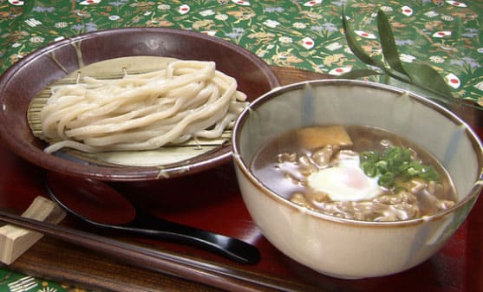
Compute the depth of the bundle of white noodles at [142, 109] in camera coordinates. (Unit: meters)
It's about 0.687 m away.
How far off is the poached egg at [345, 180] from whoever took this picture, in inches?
20.7 in or so.
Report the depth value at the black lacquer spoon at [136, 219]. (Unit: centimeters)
Looks like 57.0 cm.
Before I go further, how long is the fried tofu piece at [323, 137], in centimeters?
Estimated 3.7 cm.
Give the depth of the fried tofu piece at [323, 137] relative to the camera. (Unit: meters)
0.566 m.
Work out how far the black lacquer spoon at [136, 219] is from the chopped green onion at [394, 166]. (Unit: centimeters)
They're about 18.4 cm apart.
